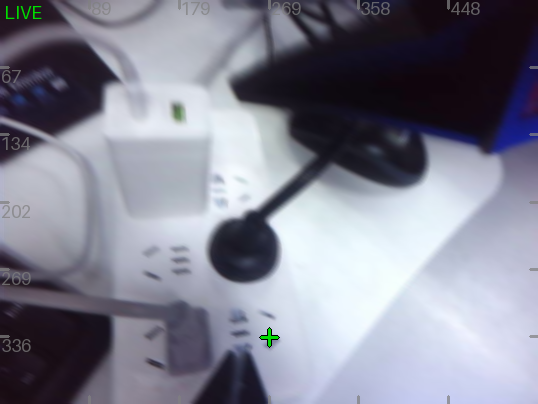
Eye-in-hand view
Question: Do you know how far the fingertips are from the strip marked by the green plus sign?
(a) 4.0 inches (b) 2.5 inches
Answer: (a) 4.0 inches

